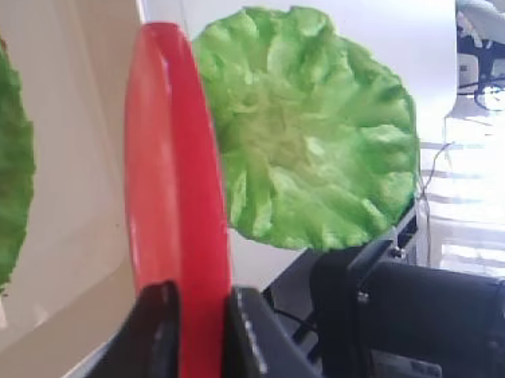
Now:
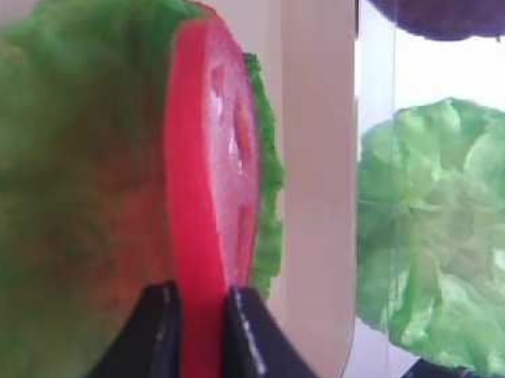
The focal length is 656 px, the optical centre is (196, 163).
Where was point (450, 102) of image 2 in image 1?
[245, 11]
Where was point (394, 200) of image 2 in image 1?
[220, 108]
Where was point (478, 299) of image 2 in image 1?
[303, 184]
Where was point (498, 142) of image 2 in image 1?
[289, 40]
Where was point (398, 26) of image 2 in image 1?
out of view
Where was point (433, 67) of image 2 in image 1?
out of view
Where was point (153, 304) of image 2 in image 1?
on the gripper
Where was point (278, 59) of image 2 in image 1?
out of view
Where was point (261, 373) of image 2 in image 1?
on the gripper
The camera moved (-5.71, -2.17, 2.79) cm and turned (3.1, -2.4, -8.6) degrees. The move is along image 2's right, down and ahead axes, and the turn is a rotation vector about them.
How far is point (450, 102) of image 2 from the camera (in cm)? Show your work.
In image 1: (245, 11)
Lens distortion: small
With the camera's turn undone = (245, 11) rotated by (-3.1, 2.4, 8.6) degrees = (291, 58)
Shift in x = 291 - 450 = -159 px
Pixels from centre = 291 - 196 = 95 px
Depth = (focal length · move right - pixels from centre · move ahead) / shift = (656 · (-5.71) - 95 · 2.79) / (-159) = (-3745.76 - 265.05) / (-159) = -4010.81 / (-159) = 25.2 cm
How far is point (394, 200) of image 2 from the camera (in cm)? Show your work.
In image 1: (220, 108)
Lens distortion: small
With the camera's turn undone = (220, 108) rotated by (-3.1, 2.4, 8.6) degrees = (253, 150)
Shift in x = 253 - 394 = -141 px
Pixels from centre = 253 - 196 = 57 px
Depth = (focal length · move right - pixels from centre · move ahead) / shift = (656 · (-5.71) - 57 · 2.79) / (-141) = (-3745.76 - 159.03) / (-141) = -3904.79 / (-141) = 27.7 cm
